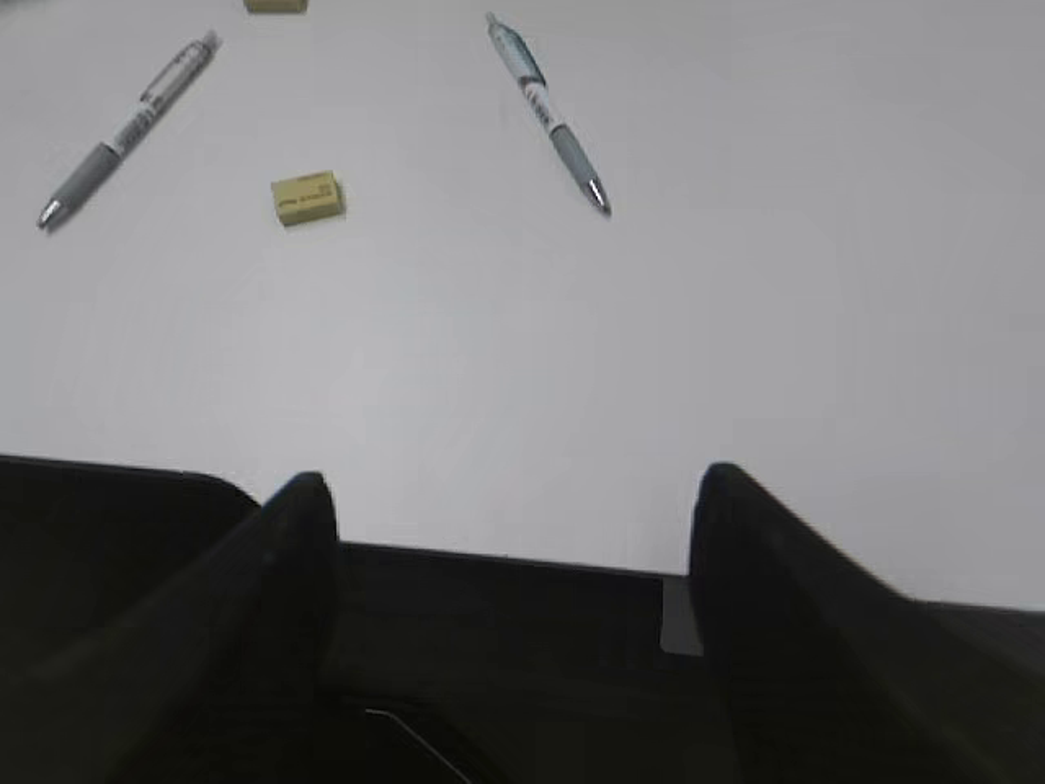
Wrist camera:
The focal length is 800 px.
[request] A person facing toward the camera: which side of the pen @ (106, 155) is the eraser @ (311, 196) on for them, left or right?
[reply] Left.
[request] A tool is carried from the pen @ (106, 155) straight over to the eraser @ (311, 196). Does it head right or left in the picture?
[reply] Right.
